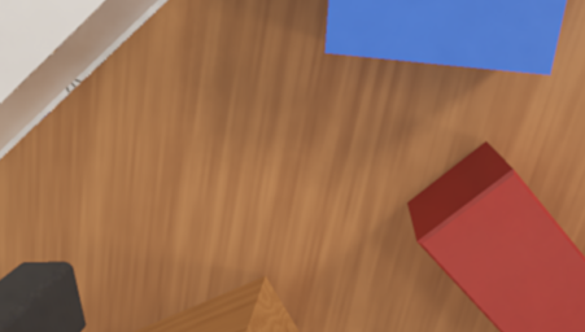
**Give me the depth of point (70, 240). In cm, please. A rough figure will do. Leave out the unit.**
17

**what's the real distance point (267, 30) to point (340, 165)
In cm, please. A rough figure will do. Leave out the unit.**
5

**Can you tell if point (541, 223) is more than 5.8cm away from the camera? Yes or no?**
yes

